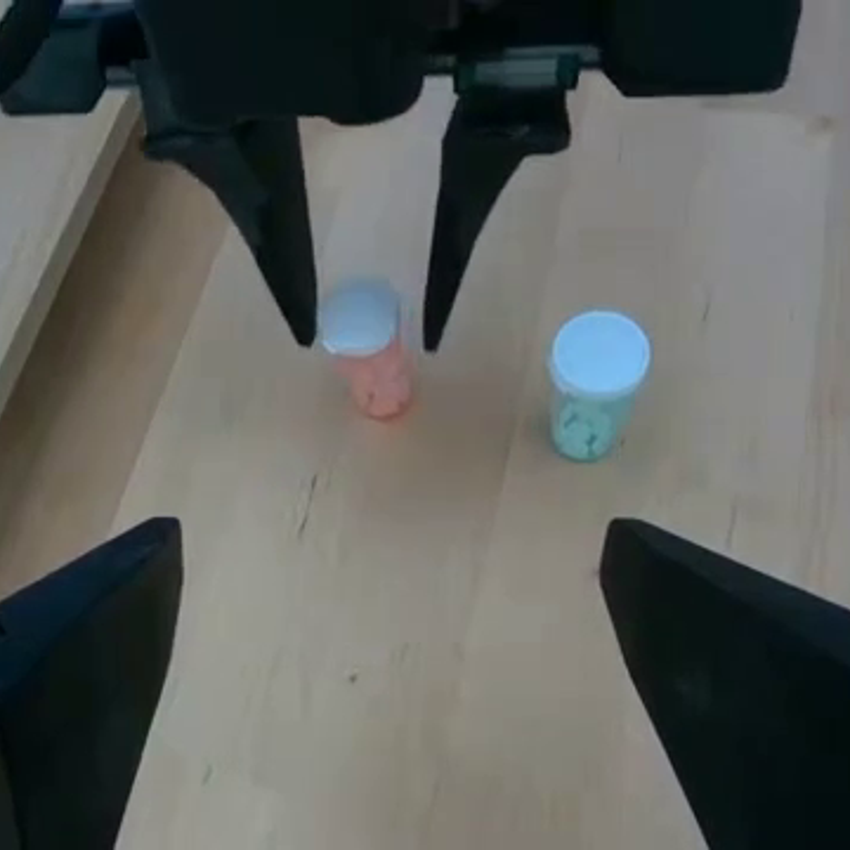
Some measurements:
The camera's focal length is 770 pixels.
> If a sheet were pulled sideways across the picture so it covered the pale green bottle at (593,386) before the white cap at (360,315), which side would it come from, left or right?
Right.
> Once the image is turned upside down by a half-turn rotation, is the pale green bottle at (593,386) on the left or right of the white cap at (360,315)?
Left.
